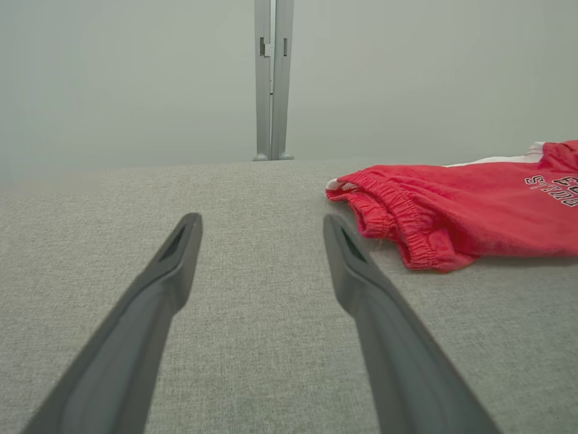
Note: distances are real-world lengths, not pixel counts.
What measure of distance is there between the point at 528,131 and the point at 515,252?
2.787ft

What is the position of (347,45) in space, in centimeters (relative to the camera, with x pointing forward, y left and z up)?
(64.2, -12.8, 37.5)

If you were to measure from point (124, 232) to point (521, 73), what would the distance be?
3.174 feet

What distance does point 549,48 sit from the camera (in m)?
0.741

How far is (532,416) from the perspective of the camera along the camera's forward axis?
173 mm

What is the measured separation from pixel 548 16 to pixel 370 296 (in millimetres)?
973

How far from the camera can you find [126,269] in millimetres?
229

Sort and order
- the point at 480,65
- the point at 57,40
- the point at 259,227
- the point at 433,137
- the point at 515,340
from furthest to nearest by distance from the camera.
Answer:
1. the point at 433,137
2. the point at 480,65
3. the point at 57,40
4. the point at 259,227
5. the point at 515,340

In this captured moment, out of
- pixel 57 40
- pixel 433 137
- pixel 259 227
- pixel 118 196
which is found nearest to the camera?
pixel 259 227

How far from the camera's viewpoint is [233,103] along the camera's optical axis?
0.663 meters

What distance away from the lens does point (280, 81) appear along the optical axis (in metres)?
0.656

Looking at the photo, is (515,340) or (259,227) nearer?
(515,340)

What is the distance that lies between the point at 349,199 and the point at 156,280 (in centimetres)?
23.3

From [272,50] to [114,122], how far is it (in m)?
0.394

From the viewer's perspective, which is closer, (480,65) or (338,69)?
(338,69)

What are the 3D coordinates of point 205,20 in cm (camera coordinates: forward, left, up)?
(55.5, 16.6, 39.6)

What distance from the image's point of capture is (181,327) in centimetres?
19.4

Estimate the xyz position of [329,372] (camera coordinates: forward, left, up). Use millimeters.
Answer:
(182, -24, -93)

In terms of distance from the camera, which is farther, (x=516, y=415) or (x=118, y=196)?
(x=118, y=196)

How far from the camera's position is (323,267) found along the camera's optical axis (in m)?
0.245

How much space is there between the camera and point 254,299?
0.216m

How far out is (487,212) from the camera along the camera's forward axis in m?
0.274

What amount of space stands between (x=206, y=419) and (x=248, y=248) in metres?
0.131
